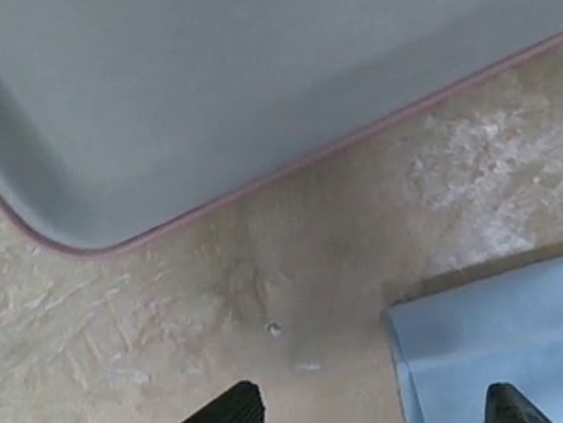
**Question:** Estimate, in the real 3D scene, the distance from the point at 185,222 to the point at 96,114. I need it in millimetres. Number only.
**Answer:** 27

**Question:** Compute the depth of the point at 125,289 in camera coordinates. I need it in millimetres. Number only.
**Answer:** 158

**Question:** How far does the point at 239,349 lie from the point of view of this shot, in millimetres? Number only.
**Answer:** 165

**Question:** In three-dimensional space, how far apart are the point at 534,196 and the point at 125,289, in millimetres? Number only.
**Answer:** 89

